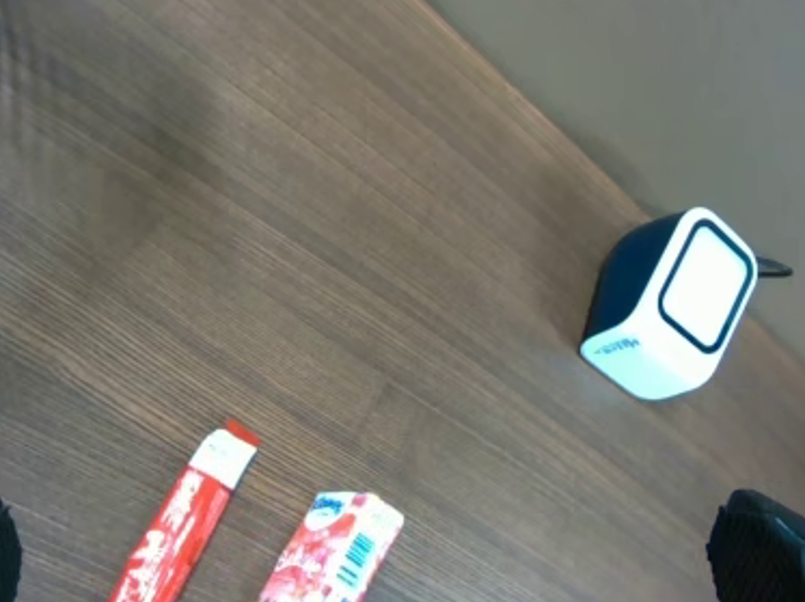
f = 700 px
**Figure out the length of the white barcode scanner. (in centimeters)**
14.3 centimeters

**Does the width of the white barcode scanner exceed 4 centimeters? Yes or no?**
Yes

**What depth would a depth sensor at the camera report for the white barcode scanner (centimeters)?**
49.1 centimeters

